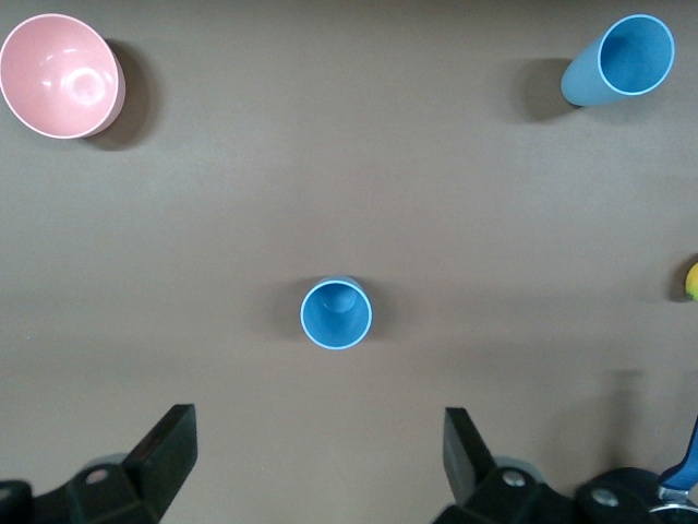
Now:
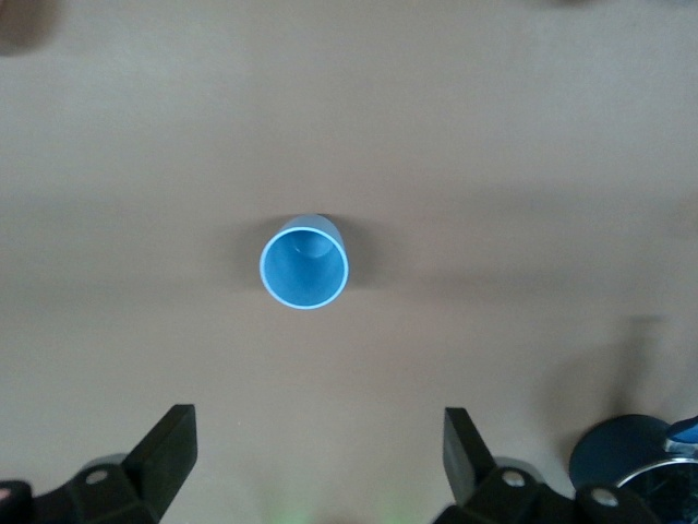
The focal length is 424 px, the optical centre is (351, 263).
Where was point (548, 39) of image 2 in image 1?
[524, 144]
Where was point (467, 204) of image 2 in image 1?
[467, 269]
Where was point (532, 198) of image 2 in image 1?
[521, 265]
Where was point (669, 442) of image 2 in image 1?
[661, 490]
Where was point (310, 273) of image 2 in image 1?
[337, 322]
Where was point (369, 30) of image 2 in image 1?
[388, 135]
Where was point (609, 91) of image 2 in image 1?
[575, 182]
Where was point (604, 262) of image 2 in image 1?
[586, 321]
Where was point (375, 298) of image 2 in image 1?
[391, 350]
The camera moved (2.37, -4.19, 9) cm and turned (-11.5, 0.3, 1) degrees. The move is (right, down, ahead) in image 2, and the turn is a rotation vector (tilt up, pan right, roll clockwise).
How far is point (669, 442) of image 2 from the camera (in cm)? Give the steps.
Same point in image 1: (661, 490)
Lens distortion: small
Without the rotation = (661, 490) rotated by (11.5, -0.3, -1) degrees = (636, 385)
Parallax in y = 385 − 442 = -57 px
Pixels from centre = 385 − 263 = 122 px
Depth = (focal length × move down − pixels from centre × move ahead) / parallax = (424 × (-4.19) − 122 × 9) / (-57) = (-1776.56 − 1098) / (-57) = -2874.56 / (-57) = 50.4 cm
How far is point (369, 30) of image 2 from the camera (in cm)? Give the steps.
Same point in image 1: (388, 135)
Lens distortion: small
Without the rotation = (388, 135) rotated by (11.5, -0.3, -1) degrees = (386, 34)
Parallax in x = 386 − 369 = 17 px
Pixels from centre = 386 − 351 = 35 px
Depth = (focal length × move right − pixels from centre × move ahead) / parallax = (424 × 2.37 − 35 × 9) / 17 = (1004.88 − 315) / 17 = 689.88 / 17 = 40.6 cm
